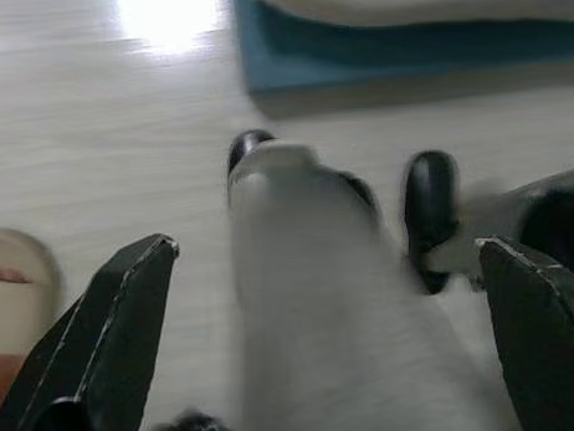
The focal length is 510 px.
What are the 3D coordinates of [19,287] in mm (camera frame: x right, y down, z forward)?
(-314, 84, 592)

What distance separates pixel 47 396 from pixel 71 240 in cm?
61.0

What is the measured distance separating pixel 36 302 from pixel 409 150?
50.1cm

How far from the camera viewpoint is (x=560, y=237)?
0.358m

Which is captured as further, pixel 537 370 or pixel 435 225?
pixel 435 225

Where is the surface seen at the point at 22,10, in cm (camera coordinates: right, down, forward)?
(-30.7, -23.8, 57.6)

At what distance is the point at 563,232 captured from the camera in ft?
1.164

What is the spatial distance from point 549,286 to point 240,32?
0.397m

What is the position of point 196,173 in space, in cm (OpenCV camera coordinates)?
(-11.4, -5.3, 63.3)

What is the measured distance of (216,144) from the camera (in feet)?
2.062

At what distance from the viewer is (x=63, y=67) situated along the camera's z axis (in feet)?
1.941

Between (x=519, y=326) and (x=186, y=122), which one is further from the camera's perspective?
(x=186, y=122)

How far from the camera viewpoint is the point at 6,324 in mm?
588

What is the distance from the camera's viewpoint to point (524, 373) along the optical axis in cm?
9.2

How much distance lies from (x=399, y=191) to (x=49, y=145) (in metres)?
0.445

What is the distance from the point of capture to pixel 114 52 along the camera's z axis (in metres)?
0.593

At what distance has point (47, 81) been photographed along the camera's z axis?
593mm

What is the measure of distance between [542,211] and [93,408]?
377 millimetres

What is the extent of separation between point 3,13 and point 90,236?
0.279 metres

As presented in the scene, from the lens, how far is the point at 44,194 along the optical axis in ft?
2.010
